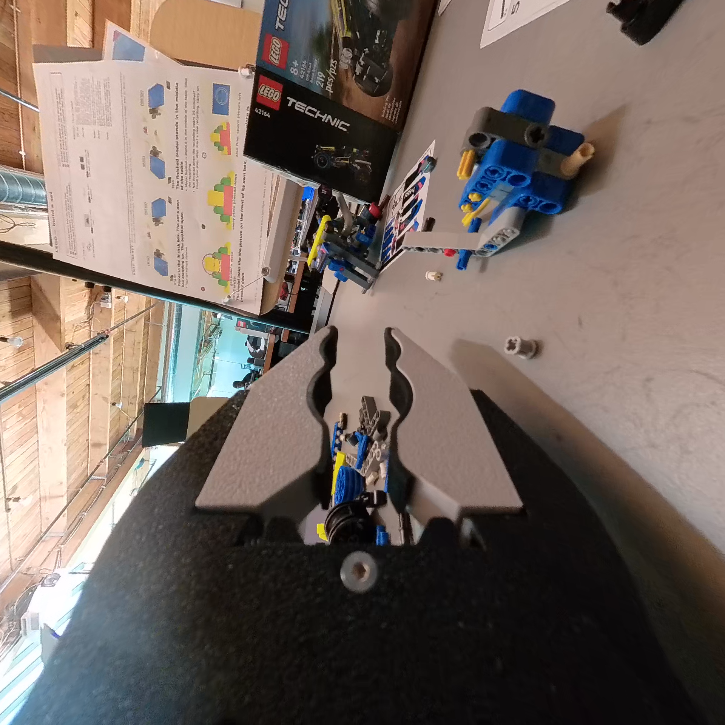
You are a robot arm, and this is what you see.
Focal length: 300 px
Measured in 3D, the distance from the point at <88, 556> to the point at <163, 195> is 261 in.
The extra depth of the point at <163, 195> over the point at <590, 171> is 13 in.
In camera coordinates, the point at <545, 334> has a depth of 4 in.
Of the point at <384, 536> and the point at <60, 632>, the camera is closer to the point at <384, 536>.
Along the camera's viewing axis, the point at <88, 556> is 184 in out.
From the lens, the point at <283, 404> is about 4 in away.
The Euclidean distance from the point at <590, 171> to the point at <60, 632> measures 239 in.
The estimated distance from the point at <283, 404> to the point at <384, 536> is 5 in.
